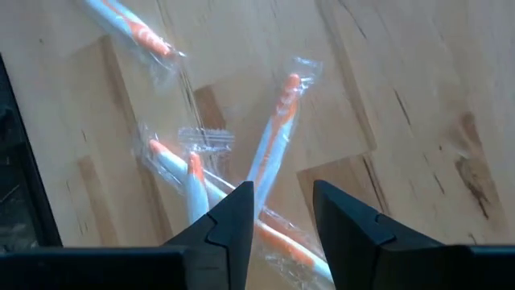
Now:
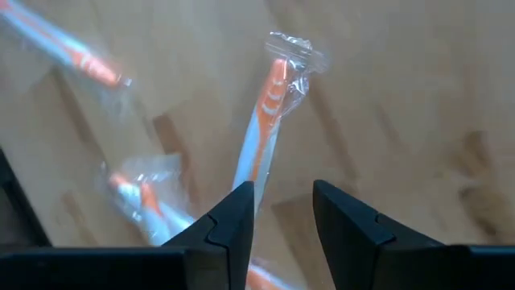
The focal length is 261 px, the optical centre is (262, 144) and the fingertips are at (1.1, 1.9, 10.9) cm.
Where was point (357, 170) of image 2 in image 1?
[375, 143]
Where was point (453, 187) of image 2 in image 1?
[450, 157]
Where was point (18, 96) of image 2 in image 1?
[59, 59]
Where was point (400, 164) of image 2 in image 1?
[410, 137]
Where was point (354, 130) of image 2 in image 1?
[375, 107]
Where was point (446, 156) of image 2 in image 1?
[445, 131]
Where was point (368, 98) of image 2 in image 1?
[388, 81]
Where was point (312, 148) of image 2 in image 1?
[339, 122]
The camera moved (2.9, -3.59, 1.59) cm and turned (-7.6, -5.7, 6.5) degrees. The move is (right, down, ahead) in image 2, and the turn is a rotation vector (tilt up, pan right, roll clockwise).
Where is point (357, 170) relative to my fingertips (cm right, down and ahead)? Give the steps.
Match in image 1: (375, 143)
Lens distortion: small
Without the rotation = (375, 143) rotated by (7.6, 5.7, -6.5) degrees = (406, 92)
Parallax in y = 92 - 170 = -78 px
Pixels from centre = 92 - 144 = -52 px
Depth = (focal length * move down - pixels from centre * move ahead) / parallax = (261 * (-3.59) - (-52) * 1.59) / (-78) = (-936.99 - (-82.68)) / (-78) = -854.31 / (-78) = 11.0 cm
Right of the camera = (x - centre x) * depth / focal length = (357 - 262) * 11.0 / 261 = 4.0 cm
Down from the camera = (y - centre y) * depth / focal length = (170 - 144) * 11.0 / 261 = 1.1 cm
Offset = (right, down, depth) - fingertips = (4.0, 1.1, 11.0) - (1.1, 1.9, 10.9) = (2.9, -0.8, 0.1) cm
Between the fingers? maybe
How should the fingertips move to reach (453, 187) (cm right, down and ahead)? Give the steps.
Match in image 1: (450, 157)
Lens distortion: small
Without the rotation = (450, 157) rotated by (7.6, 5.7, -6.5) degrees = (493, 97)
Parallax in y = 97 - 187 = -90 px
Pixels from centre = 97 - 144 = -47 px
Depth = (focal length * move down - pixels from centre * move ahead) / parallax = (261 * (-3.59) - (-47) * 1.59) / (-90) = (-936.99 - (-74.73)) / (-90) = -862.26 / (-90) = 9.6 cm
Right of the camera = (x - centre x) * depth / focal length = (453 - 262) * 9.6 / 261 = 7.0 cm
Down from the camera = (y - centre y) * depth / focal length = (187 - 144) * 9.6 / 261 = 1.6 cm
Offset = (right, down, depth) - fingertips = (7.0, 1.6, 9.6) - (1.1, 1.9, 10.9) = (5.9, -0.3, -1.3) cm
Between the fingers? no
